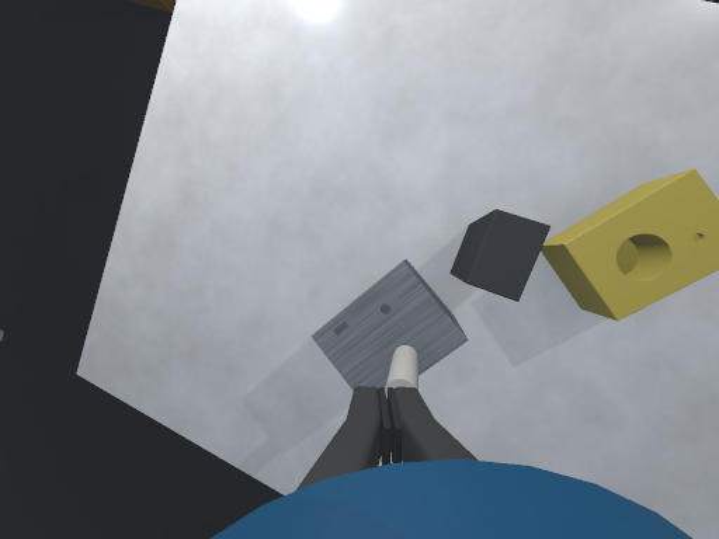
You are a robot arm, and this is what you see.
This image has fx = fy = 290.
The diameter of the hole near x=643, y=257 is 3 cm.
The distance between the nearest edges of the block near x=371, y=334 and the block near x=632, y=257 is 9 cm.
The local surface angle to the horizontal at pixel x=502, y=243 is 0°.
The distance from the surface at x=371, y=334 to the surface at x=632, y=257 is 19 cm.
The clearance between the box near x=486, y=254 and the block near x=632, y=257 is 3 cm.
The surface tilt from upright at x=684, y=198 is 90°.
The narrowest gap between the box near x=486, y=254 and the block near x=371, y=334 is 2 cm.
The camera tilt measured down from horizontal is 78°.
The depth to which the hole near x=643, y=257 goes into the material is 3 cm.
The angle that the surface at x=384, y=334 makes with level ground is 0°.
